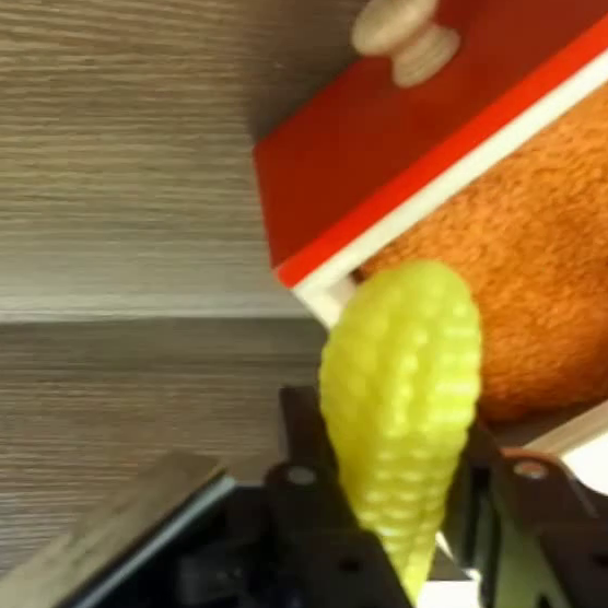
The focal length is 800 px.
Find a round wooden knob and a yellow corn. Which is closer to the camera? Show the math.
Round wooden knob: at (396, 31), depth ≈ 20.9 cm
Yellow corn: at (400, 359), depth ≈ 13.3 cm
Depths: 13.3 < 20.9
Answer: yellow corn
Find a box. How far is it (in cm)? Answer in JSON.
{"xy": [536, 25], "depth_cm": 18.0}
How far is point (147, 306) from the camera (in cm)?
30.4
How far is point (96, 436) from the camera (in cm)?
34.0
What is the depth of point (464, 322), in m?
0.135
